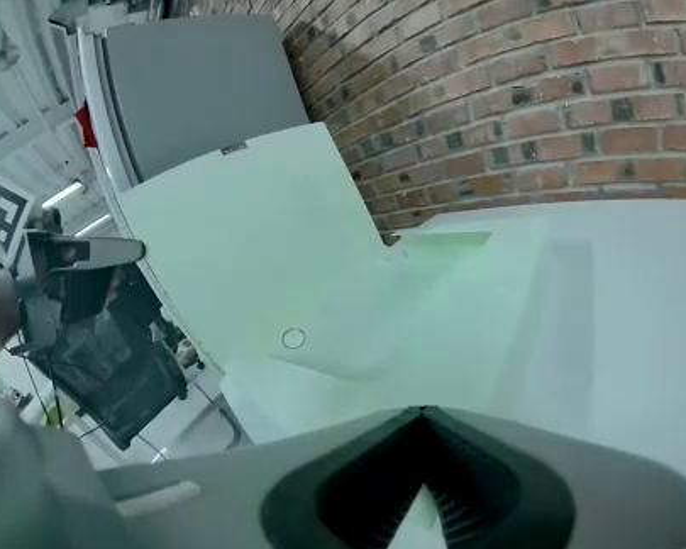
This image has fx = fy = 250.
1. Tell me how far into the scene pixel (583, 268) sits, measured from the camera. Answer in mm. A rough figure will do.
205 mm
2. Would pixel (481, 180) be farther from the viewpoint than pixel (343, 102)? Answer yes or no.
no
3. Pixel (503, 149): more than 300 mm from the lens or not? Answer yes or no.
yes
